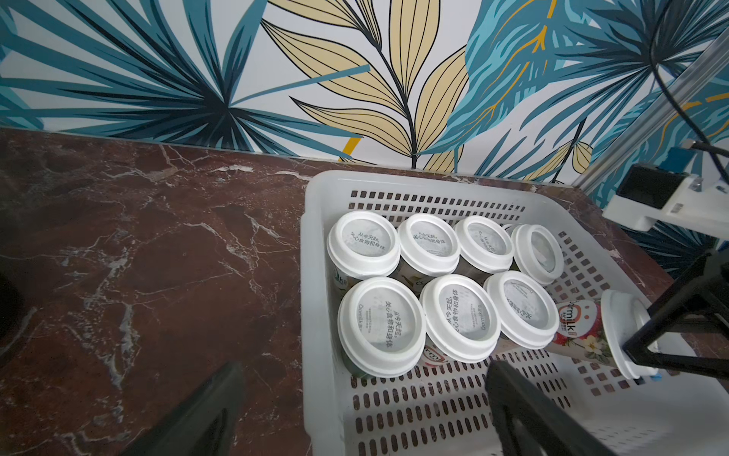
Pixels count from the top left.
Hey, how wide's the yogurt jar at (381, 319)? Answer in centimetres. 6.8 cm
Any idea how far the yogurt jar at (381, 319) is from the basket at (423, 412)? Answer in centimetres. 10.4 cm
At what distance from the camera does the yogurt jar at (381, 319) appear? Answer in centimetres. 20.8 cm
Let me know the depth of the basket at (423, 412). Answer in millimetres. 237 mm
